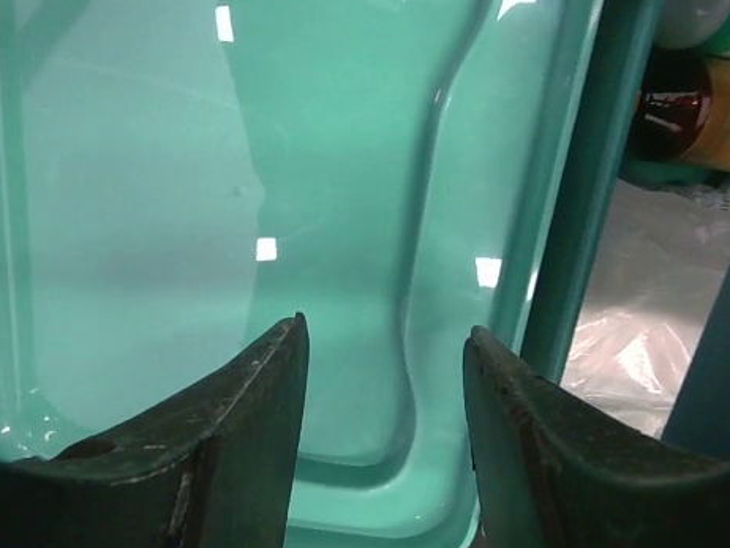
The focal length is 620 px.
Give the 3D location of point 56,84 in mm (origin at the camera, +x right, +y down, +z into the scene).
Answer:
(-87, -54, 176)

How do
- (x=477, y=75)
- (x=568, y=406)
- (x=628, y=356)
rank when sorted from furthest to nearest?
(x=628, y=356)
(x=477, y=75)
(x=568, y=406)

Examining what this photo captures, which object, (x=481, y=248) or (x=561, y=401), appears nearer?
(x=561, y=401)

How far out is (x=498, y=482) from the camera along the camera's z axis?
0.314ft

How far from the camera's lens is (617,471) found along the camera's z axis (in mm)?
61

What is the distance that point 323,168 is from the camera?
0.170m

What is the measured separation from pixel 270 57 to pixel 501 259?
3.24 inches

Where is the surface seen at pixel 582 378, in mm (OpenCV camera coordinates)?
(92, 44, 259)

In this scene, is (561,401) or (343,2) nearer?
(561,401)

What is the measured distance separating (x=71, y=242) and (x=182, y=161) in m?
0.044

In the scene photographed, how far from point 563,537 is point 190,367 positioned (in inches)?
6.07

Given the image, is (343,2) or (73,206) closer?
(343,2)

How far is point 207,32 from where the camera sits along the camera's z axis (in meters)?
0.165

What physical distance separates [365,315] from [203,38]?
89mm

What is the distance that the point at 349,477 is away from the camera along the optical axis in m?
0.197

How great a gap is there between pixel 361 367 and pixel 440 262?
0.042 m

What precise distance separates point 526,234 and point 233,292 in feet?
0.284

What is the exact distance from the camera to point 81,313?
0.630ft

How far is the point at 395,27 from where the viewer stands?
15.7 centimetres

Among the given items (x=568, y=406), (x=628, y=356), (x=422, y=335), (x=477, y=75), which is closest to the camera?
(x=568, y=406)

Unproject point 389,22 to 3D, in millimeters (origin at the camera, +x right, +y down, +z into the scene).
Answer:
(6, -64, 157)

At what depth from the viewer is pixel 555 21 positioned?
5.73 inches

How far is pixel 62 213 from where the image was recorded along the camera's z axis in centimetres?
18.6
